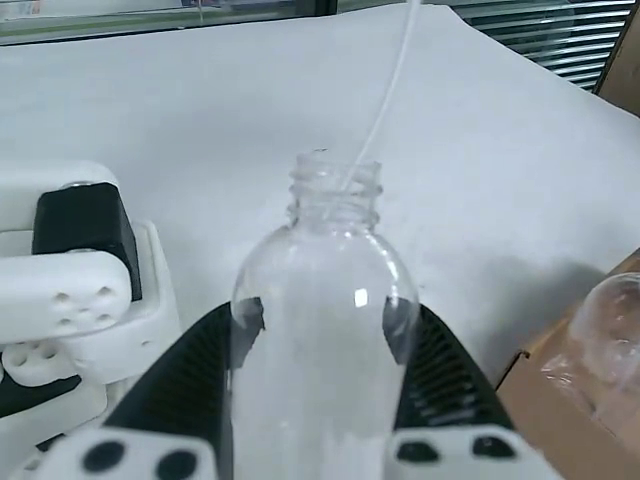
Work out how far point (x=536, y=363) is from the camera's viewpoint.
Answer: Approx. 8.0 inches
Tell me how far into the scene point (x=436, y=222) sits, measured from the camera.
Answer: Approx. 12.9 inches
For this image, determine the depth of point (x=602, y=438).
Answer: Approx. 7.5 inches
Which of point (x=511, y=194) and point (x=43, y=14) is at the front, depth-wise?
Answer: Point (x=511, y=194)
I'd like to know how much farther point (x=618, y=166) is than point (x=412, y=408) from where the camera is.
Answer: Approx. 12.0 inches
